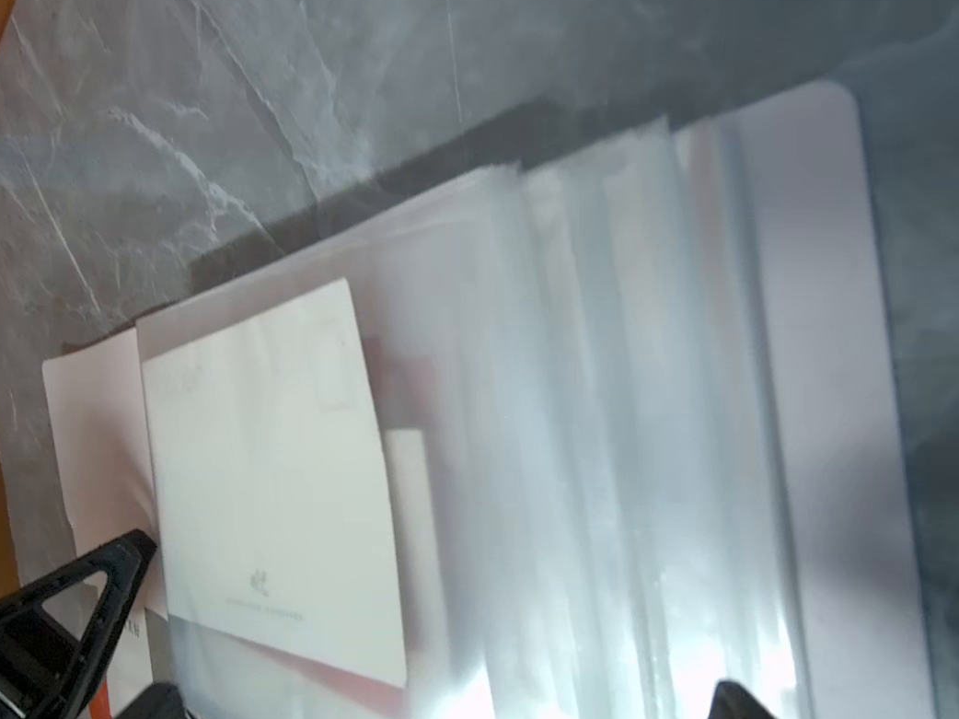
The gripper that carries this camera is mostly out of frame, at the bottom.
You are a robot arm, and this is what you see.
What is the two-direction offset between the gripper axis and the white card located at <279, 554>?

left 5.0 centimetres / down 4.2 centimetres

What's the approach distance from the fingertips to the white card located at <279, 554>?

7.8 centimetres

